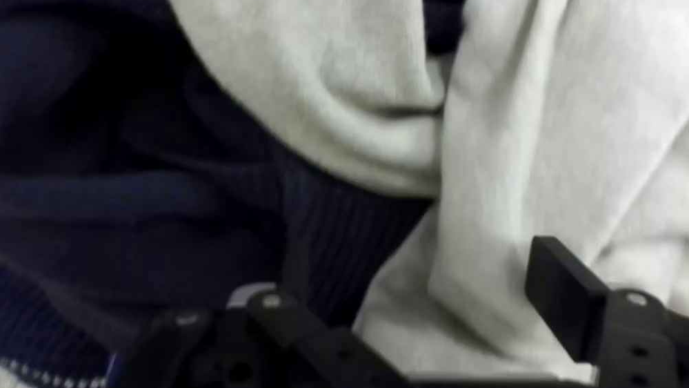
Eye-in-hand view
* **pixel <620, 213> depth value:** 0.166 m
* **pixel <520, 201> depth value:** 0.175 m
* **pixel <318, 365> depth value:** 0.089 m
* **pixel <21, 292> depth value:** 0.272 m
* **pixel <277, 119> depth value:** 0.191 m
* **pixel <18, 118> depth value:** 0.189 m
